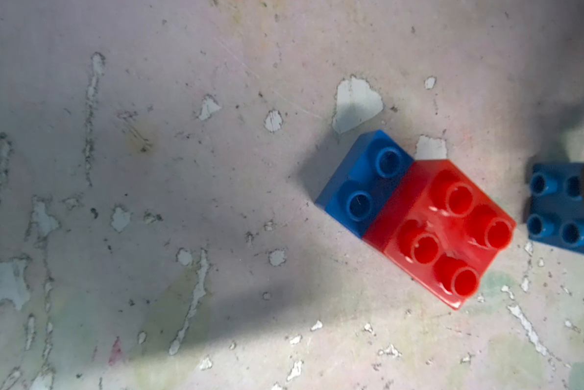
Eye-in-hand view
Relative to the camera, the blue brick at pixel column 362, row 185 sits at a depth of 10.7 cm.
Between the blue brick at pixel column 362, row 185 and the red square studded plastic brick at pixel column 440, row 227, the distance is 2.7 cm.
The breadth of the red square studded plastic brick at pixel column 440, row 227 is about 3.5 cm.
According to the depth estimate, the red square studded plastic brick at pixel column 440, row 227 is 9.5 cm from the camera.
